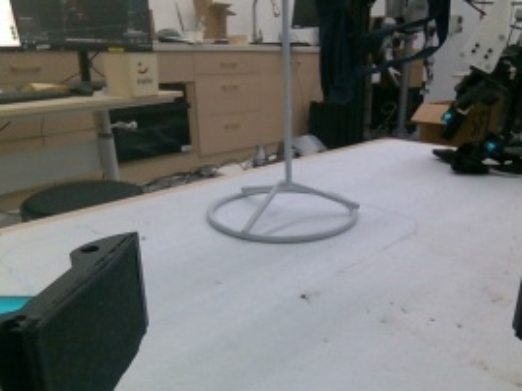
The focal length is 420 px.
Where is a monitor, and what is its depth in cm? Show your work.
Pixel: (60, 24)
Edges: (18, 25), (149, 25)
Size in pixels = 149 − 18 = 131 px
Actual size ≈ 54.0 cm
Distance from the camera = focal length × actual size / size in pixels = 420 × 54.0 / 131 = 173.1 cm
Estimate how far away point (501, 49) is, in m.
0.474
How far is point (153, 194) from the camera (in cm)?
44.0
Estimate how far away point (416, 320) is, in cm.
23.3
